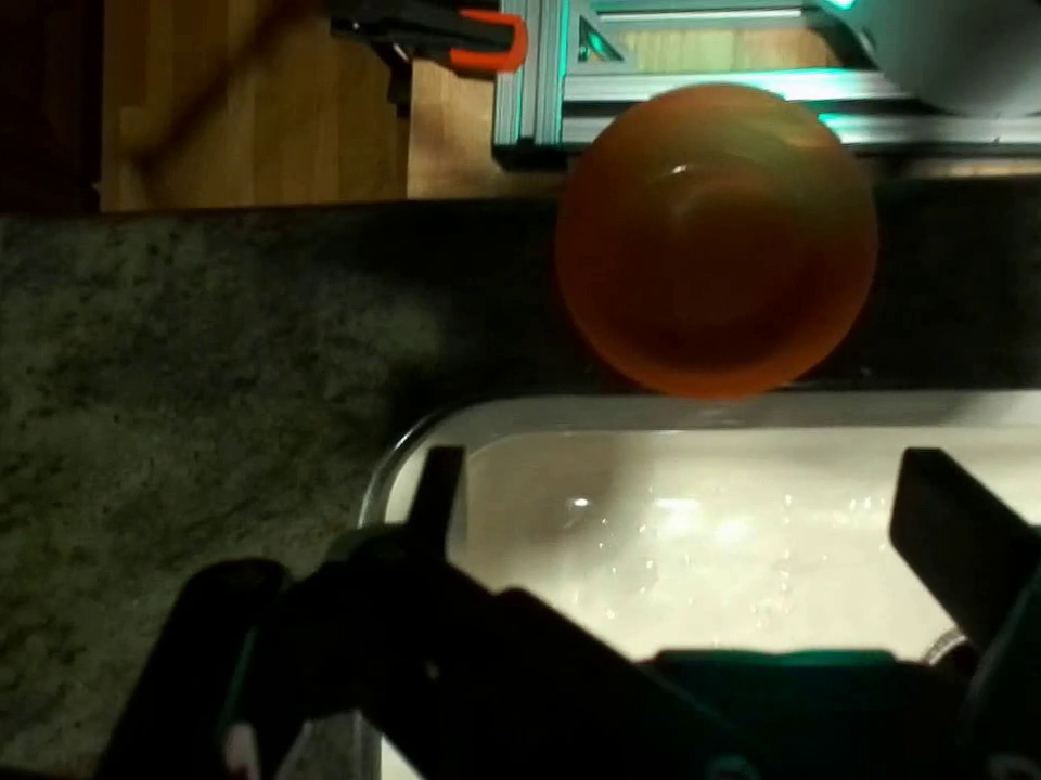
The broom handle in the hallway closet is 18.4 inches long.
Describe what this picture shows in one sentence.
An orange bowl sits at the edge of a white sink set in a dark stone-look counter, with black gripper parts in the foreground and a metal frame on a wooden floor behind.

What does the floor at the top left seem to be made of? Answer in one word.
Wood

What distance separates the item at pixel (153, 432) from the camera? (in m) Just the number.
0.390

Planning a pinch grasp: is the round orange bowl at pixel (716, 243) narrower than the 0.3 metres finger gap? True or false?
True.

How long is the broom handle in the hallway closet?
The broom handle is 18.4 inches long.

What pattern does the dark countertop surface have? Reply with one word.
Speckled

